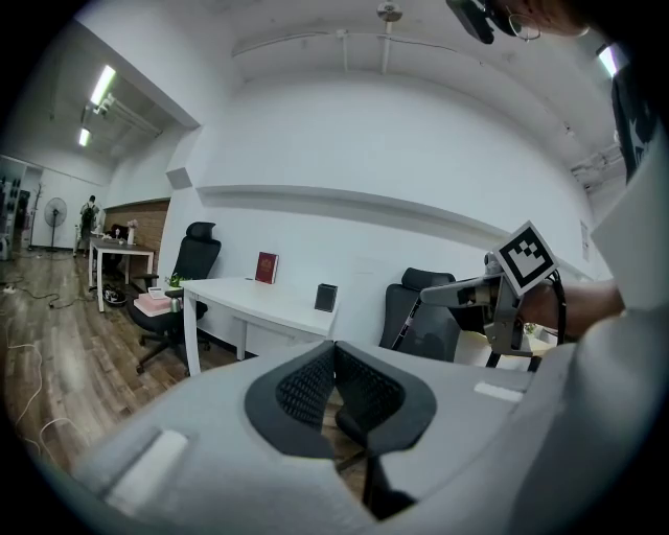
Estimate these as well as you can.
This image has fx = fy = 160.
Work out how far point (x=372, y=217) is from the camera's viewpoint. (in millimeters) Around 1120 millimeters.
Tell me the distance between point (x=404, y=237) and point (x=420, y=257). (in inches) Around 8 inches.
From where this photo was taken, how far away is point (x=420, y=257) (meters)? Around 1.08 meters.
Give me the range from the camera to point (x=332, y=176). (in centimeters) Around 99 centimeters.
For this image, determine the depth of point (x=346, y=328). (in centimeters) Around 112 centimeters.
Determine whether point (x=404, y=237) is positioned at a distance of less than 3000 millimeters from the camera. Yes.
